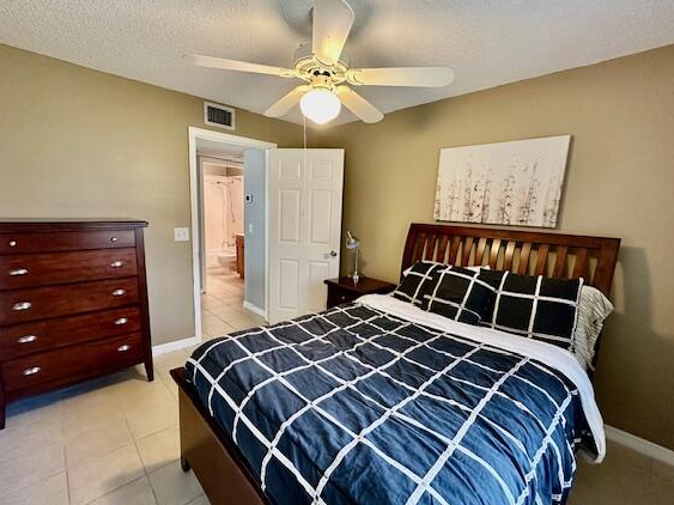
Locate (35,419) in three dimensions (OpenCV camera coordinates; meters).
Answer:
(-1.93, 1.07, 1.96)

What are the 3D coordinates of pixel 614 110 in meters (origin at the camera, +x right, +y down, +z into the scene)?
(1.68, -0.85, 1.87)

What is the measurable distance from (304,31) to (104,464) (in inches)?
103

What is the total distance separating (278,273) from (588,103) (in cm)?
300

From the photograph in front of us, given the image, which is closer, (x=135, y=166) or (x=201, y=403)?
(x=201, y=403)

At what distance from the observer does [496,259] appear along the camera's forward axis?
7.50ft

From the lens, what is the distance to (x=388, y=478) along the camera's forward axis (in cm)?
80

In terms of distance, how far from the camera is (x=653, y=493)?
5.14 ft

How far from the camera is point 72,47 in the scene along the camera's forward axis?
1.98m

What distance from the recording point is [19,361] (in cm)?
189

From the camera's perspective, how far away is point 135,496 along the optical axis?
148 centimetres

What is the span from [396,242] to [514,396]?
1.98 meters

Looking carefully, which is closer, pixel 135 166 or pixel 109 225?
pixel 109 225

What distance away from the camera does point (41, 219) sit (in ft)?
6.81

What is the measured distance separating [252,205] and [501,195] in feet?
9.56

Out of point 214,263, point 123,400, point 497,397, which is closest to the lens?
point 497,397

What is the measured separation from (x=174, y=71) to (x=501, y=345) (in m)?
2.85

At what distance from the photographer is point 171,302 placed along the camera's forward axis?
114 inches

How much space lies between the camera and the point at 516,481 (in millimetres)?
881

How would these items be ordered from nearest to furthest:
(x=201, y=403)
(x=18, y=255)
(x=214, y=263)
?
(x=201, y=403)
(x=18, y=255)
(x=214, y=263)

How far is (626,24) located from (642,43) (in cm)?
27

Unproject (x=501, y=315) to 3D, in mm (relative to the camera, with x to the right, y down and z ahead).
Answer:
(1001, 385, 1866)

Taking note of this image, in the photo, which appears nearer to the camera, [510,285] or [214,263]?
[510,285]
